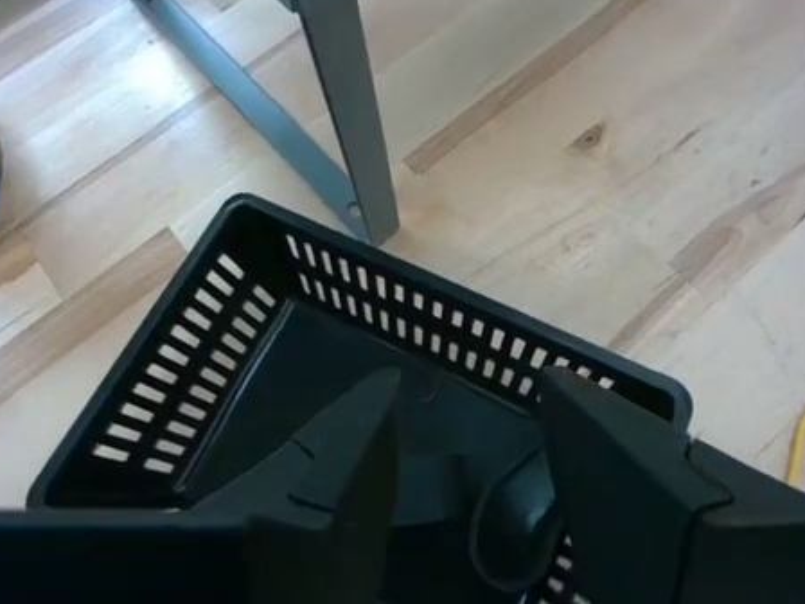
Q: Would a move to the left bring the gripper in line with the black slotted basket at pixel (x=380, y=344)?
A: Yep.
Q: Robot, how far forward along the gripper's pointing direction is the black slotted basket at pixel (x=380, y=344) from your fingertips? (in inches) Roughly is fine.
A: 4in.
